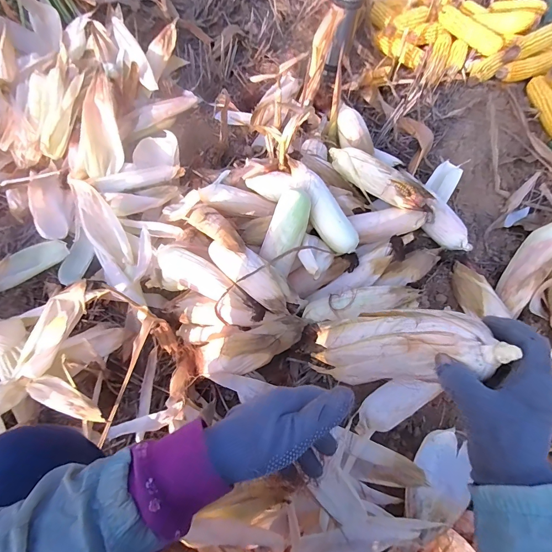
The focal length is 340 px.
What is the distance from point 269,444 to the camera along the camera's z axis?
0.238 m

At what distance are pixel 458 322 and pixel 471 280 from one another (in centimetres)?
48.7

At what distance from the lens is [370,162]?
2.417 feet

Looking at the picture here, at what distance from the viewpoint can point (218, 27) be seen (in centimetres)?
119.3

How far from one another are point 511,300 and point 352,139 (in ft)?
1.686

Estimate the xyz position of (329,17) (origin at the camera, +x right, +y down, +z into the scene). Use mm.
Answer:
(131, -632, 870)

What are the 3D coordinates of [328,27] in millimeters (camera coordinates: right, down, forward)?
(131, -618, 884)

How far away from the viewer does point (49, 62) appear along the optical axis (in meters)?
0.817

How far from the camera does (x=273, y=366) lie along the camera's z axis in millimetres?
664

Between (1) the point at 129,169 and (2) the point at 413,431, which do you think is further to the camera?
(1) the point at 129,169

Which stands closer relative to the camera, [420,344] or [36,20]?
[420,344]

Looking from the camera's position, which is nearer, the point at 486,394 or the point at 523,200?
the point at 486,394

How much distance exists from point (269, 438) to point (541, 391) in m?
0.211

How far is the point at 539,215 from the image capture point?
3.042 ft

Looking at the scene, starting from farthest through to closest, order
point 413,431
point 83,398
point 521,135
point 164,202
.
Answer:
point 521,135
point 164,202
point 413,431
point 83,398

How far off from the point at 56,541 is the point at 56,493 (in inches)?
1.30

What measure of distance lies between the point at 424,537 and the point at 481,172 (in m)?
0.858

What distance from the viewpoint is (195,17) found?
3.954ft

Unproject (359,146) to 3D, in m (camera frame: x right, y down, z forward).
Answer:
(0.198, -0.302, 0.818)

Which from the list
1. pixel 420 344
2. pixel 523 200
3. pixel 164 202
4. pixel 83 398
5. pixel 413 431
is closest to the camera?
pixel 420 344

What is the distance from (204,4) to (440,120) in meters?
0.881

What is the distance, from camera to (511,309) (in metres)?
0.745

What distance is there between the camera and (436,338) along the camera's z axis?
0.993 feet
